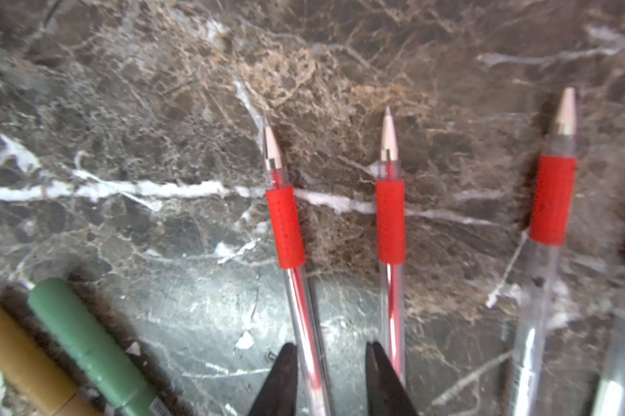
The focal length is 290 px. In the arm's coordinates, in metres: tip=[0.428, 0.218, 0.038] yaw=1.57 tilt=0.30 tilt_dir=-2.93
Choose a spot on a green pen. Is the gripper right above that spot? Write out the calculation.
Green pen: pixel (91, 338)
Where the gripper would land: (334, 286)
Offset right in the image ≈ -0.102 m
Offset up in the image ≈ -0.022 m
Image right, in the arm's axes = (cos(yaw), sin(yaw)) = (cos(1.57), sin(1.57)) = (0.001, 1.000)
Image up, in the arm's axes = (-sin(yaw), cos(yaw)) = (-1.000, 0.001)
Move = offset right × image right + offset up × image up = -0.102 × (0.001, 1.000) + (-0.022) × (-1.000, 0.001) = (0.022, -0.102) m
Goal = tip + move = (0.428, 0.218) + (0.022, -0.102) = (0.450, 0.116) m
Length of the move = √(0.022² + (-0.102)²) = 0.104 m
Lined up (within 0.02 m)? 0.104 ≥ 0.02, so no
